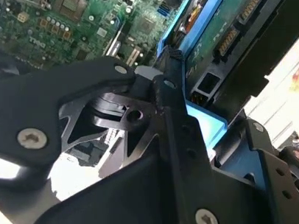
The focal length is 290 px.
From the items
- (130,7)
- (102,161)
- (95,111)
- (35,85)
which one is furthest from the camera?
(130,7)

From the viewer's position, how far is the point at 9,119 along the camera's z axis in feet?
0.24

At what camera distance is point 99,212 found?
65 millimetres

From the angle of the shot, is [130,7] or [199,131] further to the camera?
[130,7]

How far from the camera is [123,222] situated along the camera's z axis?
66 millimetres

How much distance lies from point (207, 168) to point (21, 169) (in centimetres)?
4.5

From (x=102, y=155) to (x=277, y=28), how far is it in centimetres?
34.3

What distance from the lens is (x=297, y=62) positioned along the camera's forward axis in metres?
0.46

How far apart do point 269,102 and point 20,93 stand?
1.632 ft

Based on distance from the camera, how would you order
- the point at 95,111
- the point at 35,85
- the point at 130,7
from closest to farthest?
the point at 35,85
the point at 95,111
the point at 130,7

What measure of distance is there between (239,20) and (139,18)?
0.34 metres

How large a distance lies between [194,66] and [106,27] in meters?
0.34

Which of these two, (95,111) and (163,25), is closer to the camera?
(95,111)

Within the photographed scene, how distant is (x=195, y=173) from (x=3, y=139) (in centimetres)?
4.5

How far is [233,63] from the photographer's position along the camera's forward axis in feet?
0.37

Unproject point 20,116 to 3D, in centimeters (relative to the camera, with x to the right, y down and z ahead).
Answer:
(-3.1, 0.1, 7.4)

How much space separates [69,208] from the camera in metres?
0.06

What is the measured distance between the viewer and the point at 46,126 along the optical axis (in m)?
0.07

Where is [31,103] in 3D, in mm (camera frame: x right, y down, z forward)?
(-30, -2, 79)

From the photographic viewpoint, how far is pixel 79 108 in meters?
0.10

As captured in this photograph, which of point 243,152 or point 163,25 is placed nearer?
point 243,152

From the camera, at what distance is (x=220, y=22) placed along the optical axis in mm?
121

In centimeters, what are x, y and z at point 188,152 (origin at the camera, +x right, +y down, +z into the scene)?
(1.1, 1.1, 8.1)
